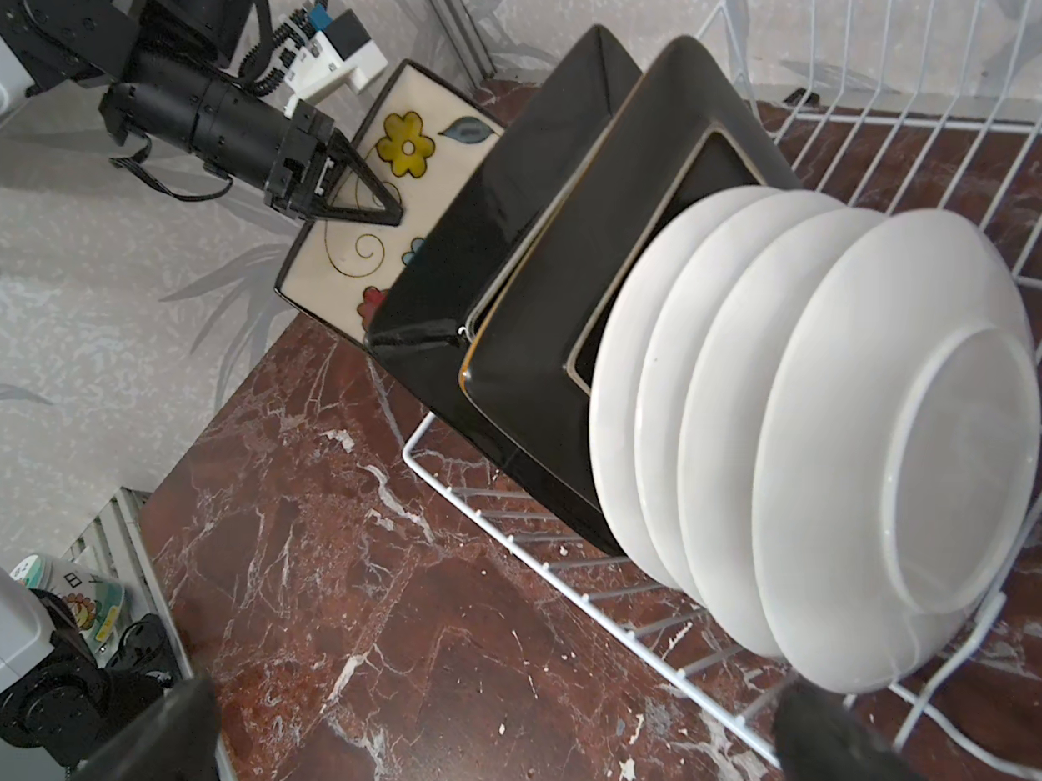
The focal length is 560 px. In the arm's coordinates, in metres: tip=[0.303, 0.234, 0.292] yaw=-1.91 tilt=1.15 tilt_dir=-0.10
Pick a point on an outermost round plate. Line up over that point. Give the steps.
Outermost round plate: at (900, 437)
Spot straight below the gripper: (732, 779)
Gap right in the picture: about 0.102 m
Gap up in the picture: about 0.090 m
Picture right, in the arm's axes = (cos(yaw), sin(yaw)) = (cos(-1.91), sin(-1.91)) = (-0.333, -0.943)
Picture up, in the arm's axes = (-sin(yaw), cos(yaw)) = (0.943, -0.333)
Move = gap right * picture right + gap up * picture up = 0.102 * (-0.333, -0.943) + 0.090 * (0.943, -0.333) = (0.051, -0.126) m
New position = tip + move = (0.303, 0.234) + (0.051, -0.126) = (0.354, 0.108) m
Length of the move = sqrt(0.051^2 + (-0.126)^2) = 0.136 m
Lined up before moving (within 0.02 m)? 0.136 >= 0.02, so no
